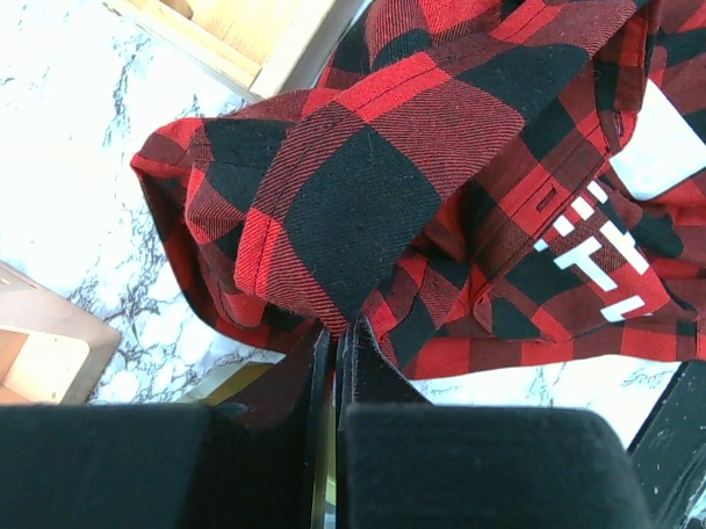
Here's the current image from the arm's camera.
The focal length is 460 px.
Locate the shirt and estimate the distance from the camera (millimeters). (452, 135), 126 mm
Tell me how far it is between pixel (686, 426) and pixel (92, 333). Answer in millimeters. 447 mm
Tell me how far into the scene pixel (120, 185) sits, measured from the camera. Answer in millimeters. 339 mm
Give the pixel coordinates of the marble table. (56, 158)
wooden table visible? no
